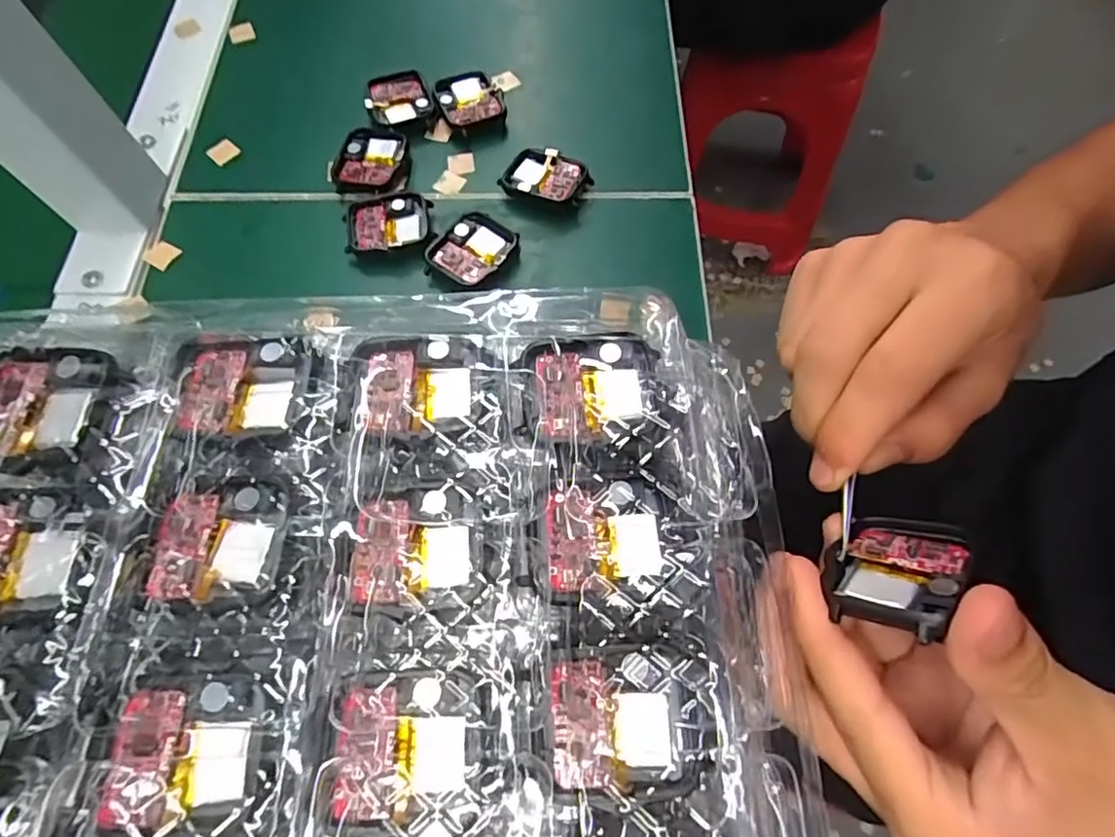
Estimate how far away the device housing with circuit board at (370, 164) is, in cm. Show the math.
Edge pixels: (331, 163), (411, 163)
Physical size ≈ 4.5 cm
Size in pixels = 411 - 331 = 80 px
Focal length ≈ 570 px
Distance = focal length * physical size / size in pixels = 570 * 4.5 / 80 = 32.1 cm
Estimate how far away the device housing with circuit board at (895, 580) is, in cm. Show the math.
Edge pixels: (820, 579), (968, 579)
Physical size ≈ 4.5 cm
Size in pixels = 968 - 820 = 148 px
Distance = focal length * physical size / size in pixels = 570 * 4.5 / 148 = 17.3 cm
